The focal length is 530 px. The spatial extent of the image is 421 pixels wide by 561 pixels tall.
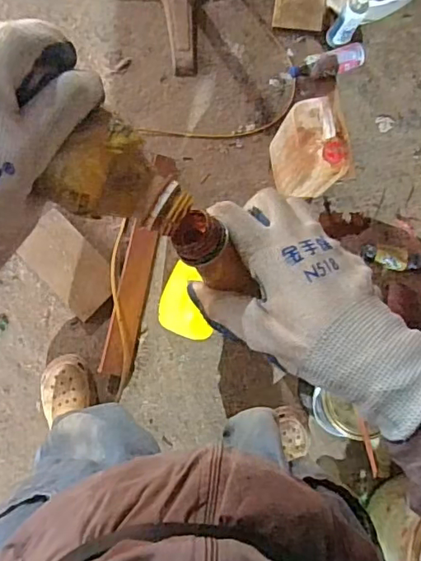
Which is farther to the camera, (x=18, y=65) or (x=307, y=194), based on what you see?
(x=307, y=194)

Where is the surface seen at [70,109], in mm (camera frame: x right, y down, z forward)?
(-65, -80, 240)

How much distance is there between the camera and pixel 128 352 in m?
1.265

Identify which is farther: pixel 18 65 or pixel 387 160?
pixel 387 160

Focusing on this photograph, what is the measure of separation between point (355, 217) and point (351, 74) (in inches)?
15.86

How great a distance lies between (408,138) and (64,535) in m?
1.328

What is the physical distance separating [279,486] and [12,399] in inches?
39.71

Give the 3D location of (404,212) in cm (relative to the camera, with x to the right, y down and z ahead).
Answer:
(50.2, -17.7, 137.1)

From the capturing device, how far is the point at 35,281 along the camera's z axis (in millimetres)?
1280

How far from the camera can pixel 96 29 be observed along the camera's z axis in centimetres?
136.8

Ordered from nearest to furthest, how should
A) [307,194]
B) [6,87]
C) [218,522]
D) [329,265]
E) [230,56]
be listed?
[6,87]
[329,265]
[218,522]
[307,194]
[230,56]

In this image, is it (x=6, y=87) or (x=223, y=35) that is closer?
(x=6, y=87)

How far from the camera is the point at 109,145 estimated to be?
252 mm

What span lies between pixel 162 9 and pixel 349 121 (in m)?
0.585

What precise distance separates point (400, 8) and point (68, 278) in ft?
3.759

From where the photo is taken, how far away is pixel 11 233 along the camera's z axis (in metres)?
0.262

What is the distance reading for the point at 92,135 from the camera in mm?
252

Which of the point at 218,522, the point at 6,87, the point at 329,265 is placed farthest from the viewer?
the point at 218,522

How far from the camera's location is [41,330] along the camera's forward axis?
127.3cm

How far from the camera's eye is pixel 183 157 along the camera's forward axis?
1361mm

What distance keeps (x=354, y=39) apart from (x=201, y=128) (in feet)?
1.619

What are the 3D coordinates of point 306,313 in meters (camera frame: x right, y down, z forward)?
(0.051, 0.017, 0.284)

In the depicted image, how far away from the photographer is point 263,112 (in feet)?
4.563
